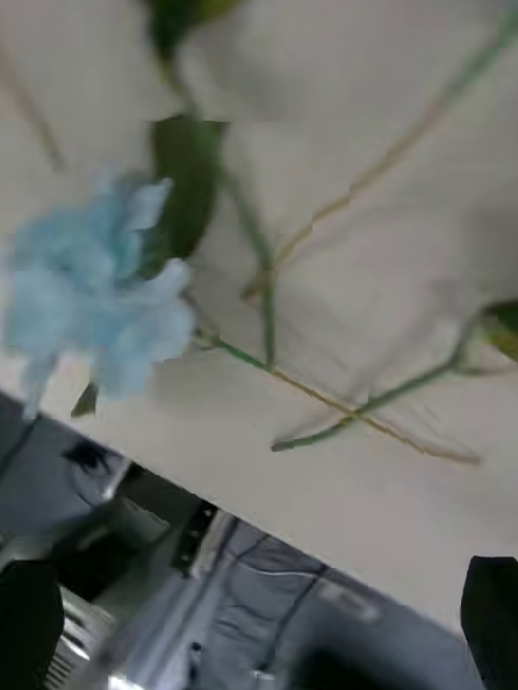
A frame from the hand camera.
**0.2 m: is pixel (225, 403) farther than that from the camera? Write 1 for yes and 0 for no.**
1

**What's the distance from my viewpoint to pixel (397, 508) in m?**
0.326 m

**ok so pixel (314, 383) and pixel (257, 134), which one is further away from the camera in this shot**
pixel (314, 383)

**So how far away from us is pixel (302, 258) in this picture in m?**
0.251 m

